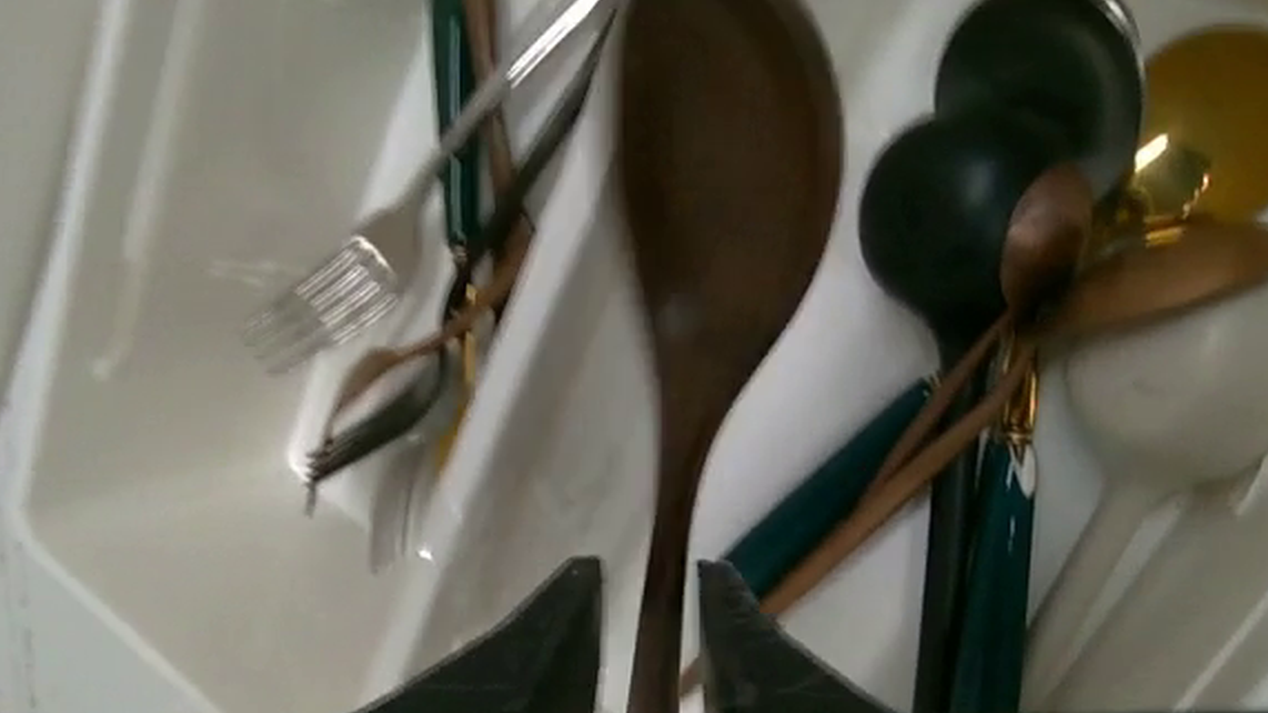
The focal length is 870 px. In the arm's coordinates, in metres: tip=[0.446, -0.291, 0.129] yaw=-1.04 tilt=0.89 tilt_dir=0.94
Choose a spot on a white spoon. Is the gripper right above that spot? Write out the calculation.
White spoon: pixel (1202, 372)
Spot straight below the gripper: (798, 516)
Offset right in the picture ~ 0.087 m
Offset up in the picture ~ 0.034 m
Picture right, in the arm's axes = (cos(yaw), sin(yaw)) = (cos(-1.04), sin(-1.04)) = (0.506, -0.862)
Picture up, in the arm's axes = (-sin(yaw), cos(yaw)) = (0.862, 0.506)
Move = offset right * picture right + offset up * picture up = 0.087 * (0.506, -0.862) + 0.034 * (0.862, 0.506) = (0.073, -0.058) m
New position = tip + move = (0.446, -0.291) + (0.073, -0.058) = (0.519, -0.349) m
Distance to move = sqrt(0.073**2 + (-0.058)**2) = 0.093 m
Lined up (within 0.02 m)? 0.093 >= 0.02, so no
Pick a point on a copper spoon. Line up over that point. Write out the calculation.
Copper spoon: pixel (1171, 265)
Spot straight below the gripper: (798, 516)
Offset right in the picture ~ 0.082 m
Offset up in the picture ~ 0.054 m
Picture right, in the arm's axes = (cos(yaw), sin(yaw)) = (cos(-1.04), sin(-1.04)) = (0.506, -0.862)
Picture up, in the arm's axes = (-sin(yaw), cos(yaw)) = (0.862, 0.506)
Move = offset right * picture right + offset up * picture up = 0.082 * (0.506, -0.862) + 0.054 * (0.862, 0.506) = (0.088, -0.043) m
New position = tip + move = (0.446, -0.291) + (0.088, -0.043) = (0.534, -0.334) m
Distance to move = sqrt(0.088**2 + (-0.043)**2) = 0.098 m
Lined up before moving (within 0.02 m)? 0.098 >= 0.02, so no
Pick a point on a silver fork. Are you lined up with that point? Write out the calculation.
Silver fork: pixel (327, 296)
Spot straight below the gripper: (798, 516)
Offset right in the picture ~ -0.153 m
Offset up in the picture ~ 0.063 m
Picture right, in the arm's axes = (cos(yaw), sin(yaw)) = (cos(-1.04), sin(-1.04)) = (0.506, -0.862)
Picture up, in the arm's axes = (-sin(yaw), cos(yaw)) = (0.862, 0.506)
Move = offset right * picture right + offset up * picture up = -0.153 * (0.506, -0.862) + 0.063 * (0.862, 0.506) = (-0.023, 0.164) m
New position = tip + move = (0.446, -0.291) + (-0.023, 0.164) = (0.423, -0.127) m
Distance to move = sqrt((-0.023)**2 + 0.164**2) = 0.166 m
Lined up (within 0.02 m)? 0.166 >= 0.02, so no
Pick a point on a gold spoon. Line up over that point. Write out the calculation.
Gold spoon: pixel (1238, 92)
Spot straight below the gripper: (798, 516)
Offset right in the picture ~ 0.094 m
Offset up in the picture ~ 0.093 m
Picture right, in the arm's axes = (cos(yaw), sin(yaw)) = (cos(-1.04), sin(-1.04)) = (0.506, -0.862)
Picture up, in the arm's axes = (-sin(yaw), cos(yaw)) = (0.862, 0.506)
Move = offset right * picture right + offset up * picture up = 0.094 * (0.506, -0.862) + 0.093 * (0.862, 0.506) = (0.128, -0.034) m
New position = tip + move = (0.446, -0.291) + (0.128, -0.034) = (0.574, -0.325) m
Distance to move = sqrt(0.128**2 + (-0.034)**2) = 0.132 m
Lined up before moving (within 0.02 m)? 0.132 >= 0.02, so no
